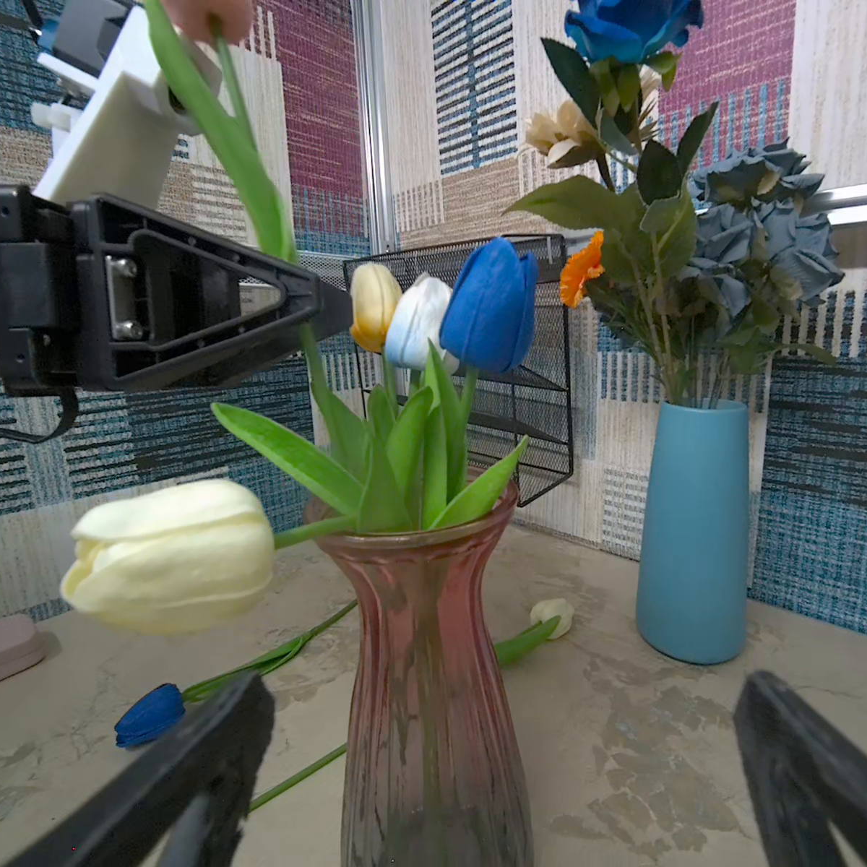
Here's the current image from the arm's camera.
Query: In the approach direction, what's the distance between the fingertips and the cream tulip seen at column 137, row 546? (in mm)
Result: 32 mm.
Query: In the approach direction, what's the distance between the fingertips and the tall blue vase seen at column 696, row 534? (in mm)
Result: 270 mm.
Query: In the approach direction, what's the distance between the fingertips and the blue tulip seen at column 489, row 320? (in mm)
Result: 117 mm.
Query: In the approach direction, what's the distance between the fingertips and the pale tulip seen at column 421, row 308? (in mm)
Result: 144 mm.
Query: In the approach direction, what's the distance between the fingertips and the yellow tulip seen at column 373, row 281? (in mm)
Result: 208 mm.
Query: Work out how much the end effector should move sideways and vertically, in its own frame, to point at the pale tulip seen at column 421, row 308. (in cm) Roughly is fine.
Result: 3 cm to the left and 4 cm up.
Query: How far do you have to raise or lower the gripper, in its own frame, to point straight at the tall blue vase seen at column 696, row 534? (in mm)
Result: 176 mm down.
